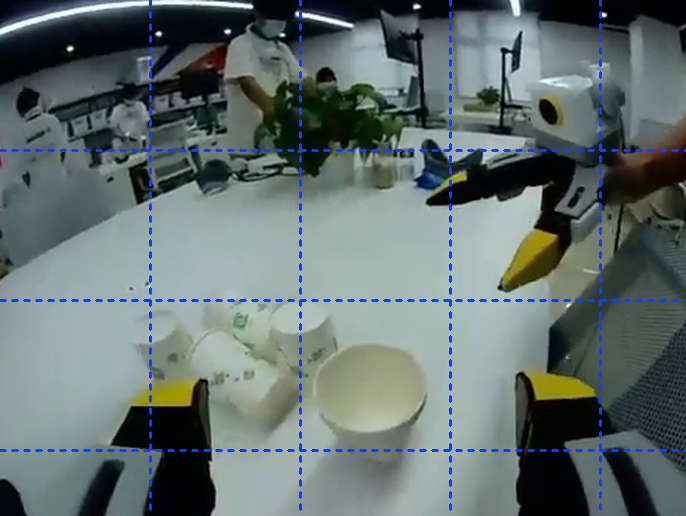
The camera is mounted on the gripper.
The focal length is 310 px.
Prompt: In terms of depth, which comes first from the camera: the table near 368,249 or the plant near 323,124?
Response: the table

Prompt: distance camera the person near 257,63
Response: 1292 mm

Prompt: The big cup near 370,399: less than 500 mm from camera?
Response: yes

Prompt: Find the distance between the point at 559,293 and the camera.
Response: 1542 mm

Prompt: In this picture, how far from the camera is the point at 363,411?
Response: 189 mm

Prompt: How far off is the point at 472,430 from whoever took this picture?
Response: 233 mm

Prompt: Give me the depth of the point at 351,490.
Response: 201 mm

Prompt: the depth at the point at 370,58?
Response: 4889 mm

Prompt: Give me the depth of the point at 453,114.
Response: 3384 mm

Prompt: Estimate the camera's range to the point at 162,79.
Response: 4115 mm

